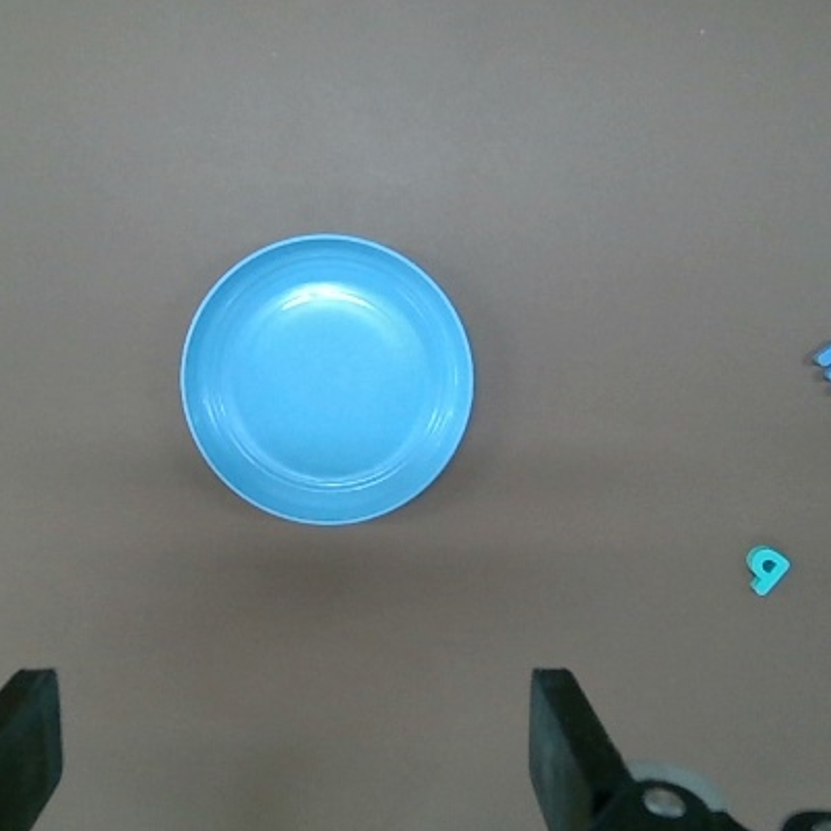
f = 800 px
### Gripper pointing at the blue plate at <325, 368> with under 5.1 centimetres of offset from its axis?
yes

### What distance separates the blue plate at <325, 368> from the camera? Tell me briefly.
About 56.1 centimetres.

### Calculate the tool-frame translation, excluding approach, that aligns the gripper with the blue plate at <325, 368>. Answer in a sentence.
The gripper should go 0.6 centimetres to the left and 3.7 centimetres up.

